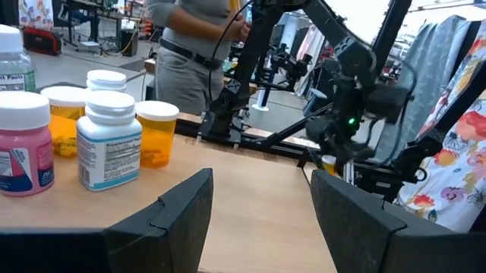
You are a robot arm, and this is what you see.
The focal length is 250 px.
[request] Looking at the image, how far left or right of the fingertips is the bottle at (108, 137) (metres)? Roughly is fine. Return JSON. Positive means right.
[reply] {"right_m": -0.13}
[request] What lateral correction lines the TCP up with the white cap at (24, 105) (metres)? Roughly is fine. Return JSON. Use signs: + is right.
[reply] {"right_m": -0.17}
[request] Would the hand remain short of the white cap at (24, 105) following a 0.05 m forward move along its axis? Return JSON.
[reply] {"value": true}
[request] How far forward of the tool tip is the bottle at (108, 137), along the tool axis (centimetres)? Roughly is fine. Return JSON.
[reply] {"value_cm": 10}
